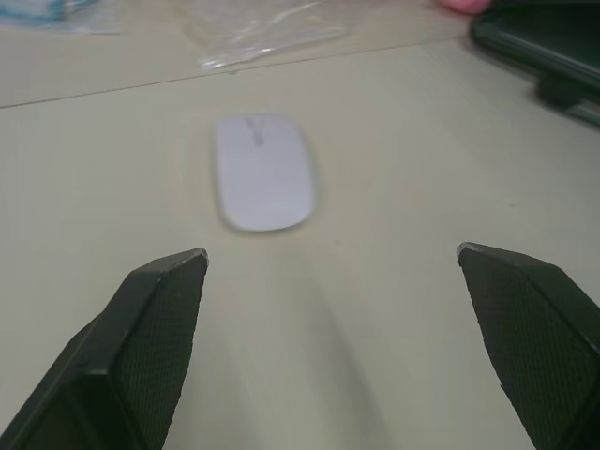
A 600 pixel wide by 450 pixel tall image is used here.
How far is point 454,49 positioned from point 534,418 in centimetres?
41.3

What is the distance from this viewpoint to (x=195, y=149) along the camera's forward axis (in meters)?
0.24

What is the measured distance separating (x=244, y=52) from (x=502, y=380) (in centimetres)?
32.9

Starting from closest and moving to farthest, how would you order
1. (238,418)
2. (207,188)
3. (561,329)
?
(561,329) → (238,418) → (207,188)

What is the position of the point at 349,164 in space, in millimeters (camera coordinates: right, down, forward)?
(33, -40, 248)

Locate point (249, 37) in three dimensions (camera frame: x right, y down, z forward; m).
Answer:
(-0.047, -0.175, 0.341)

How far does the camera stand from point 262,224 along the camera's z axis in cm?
20.8

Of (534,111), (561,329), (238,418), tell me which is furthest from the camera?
(534,111)

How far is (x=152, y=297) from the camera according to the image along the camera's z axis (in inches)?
2.67

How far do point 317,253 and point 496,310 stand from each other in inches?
4.88

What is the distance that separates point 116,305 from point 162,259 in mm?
27

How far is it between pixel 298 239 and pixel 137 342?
0.481 feet

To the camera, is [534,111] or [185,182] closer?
[185,182]

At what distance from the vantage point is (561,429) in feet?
0.20

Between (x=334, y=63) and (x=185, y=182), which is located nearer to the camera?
(x=185, y=182)

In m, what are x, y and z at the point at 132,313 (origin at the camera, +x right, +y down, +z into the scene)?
(-0.029, 0.015, 0.064)

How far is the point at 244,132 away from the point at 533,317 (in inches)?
8.27

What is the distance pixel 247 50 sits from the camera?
0.33 meters

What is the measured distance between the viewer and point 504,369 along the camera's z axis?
0.254 ft

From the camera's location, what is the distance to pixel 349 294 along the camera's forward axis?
0.19 m

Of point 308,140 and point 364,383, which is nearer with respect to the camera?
point 364,383

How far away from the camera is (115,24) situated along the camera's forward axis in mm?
339

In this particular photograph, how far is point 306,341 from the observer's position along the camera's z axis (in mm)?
170
